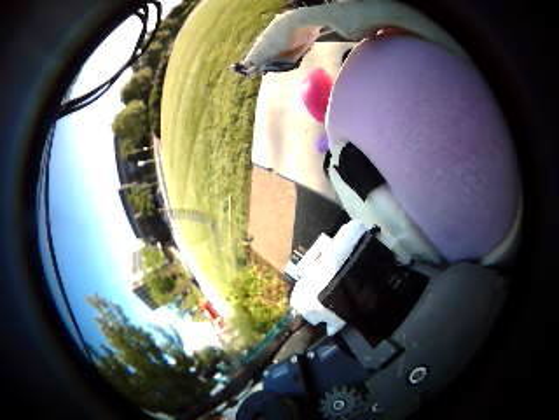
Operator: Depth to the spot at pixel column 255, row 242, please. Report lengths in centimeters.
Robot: Roughly 198.8 centimeters
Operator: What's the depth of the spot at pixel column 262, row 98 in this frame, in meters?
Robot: Roughly 0.489 meters
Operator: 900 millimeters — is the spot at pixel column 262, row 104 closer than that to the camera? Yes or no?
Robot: Yes
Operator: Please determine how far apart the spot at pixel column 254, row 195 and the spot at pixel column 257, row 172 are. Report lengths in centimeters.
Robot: Roughly 30.7 centimeters
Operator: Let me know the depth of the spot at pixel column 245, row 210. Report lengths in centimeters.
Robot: Roughly 188.1 centimeters
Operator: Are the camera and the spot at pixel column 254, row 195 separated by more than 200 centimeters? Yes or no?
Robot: No
